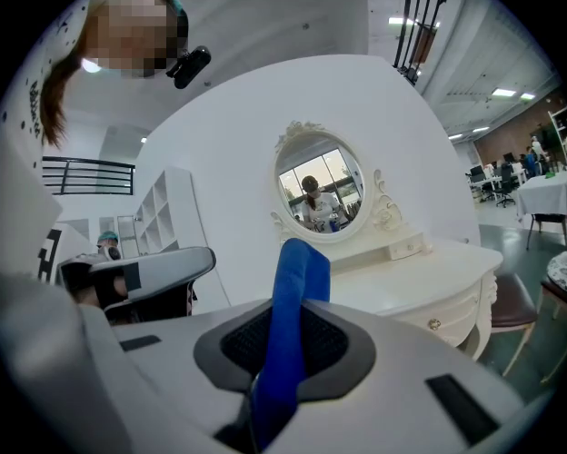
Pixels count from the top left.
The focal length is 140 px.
Input: I'm checking: point x=324, y=152 further than 30 centimetres from the camera? Reply YES or NO.
Output: YES
Input: Please report the distance between the lens and point x=372, y=193.
Output: 59.5 centimetres
Input: Between point x=234, y=283 and point x=409, y=175, what's the distance?
Output: 131.9 centimetres
